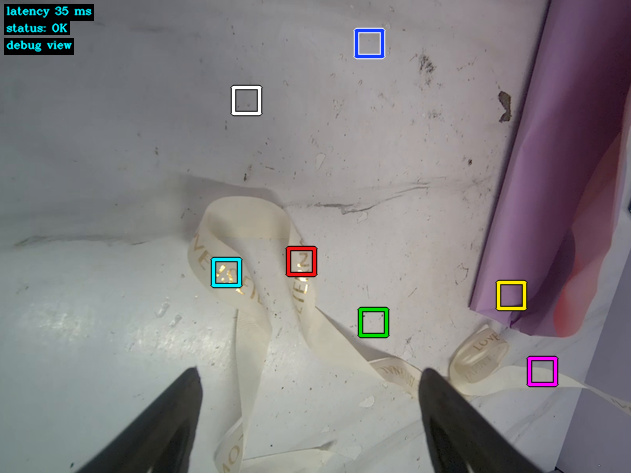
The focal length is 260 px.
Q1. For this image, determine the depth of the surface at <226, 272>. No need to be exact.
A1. 0.17 m.

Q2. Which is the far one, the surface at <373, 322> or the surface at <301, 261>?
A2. The surface at <373, 322>.

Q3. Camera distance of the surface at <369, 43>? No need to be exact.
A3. 0.19 m.

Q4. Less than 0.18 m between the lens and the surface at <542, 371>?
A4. Nope.

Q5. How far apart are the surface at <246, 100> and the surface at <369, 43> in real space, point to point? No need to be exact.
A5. 0.10 m.

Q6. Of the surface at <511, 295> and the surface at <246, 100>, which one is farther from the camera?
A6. The surface at <511, 295>.

